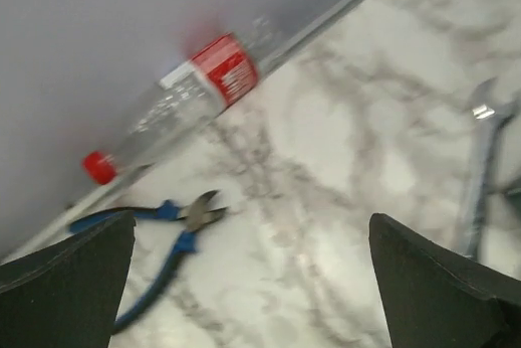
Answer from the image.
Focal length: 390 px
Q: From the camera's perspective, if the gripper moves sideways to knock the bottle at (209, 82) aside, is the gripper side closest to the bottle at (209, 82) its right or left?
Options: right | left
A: left
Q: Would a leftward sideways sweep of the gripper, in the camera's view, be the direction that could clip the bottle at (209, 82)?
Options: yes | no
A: yes
